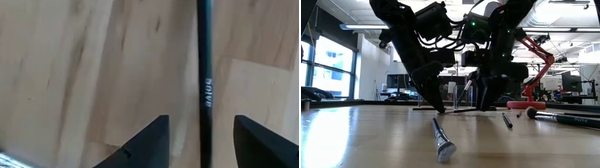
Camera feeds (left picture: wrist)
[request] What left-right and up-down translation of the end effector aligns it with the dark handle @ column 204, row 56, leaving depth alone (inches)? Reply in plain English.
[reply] Approximately 0.0 inches left and 1.0 inches up.
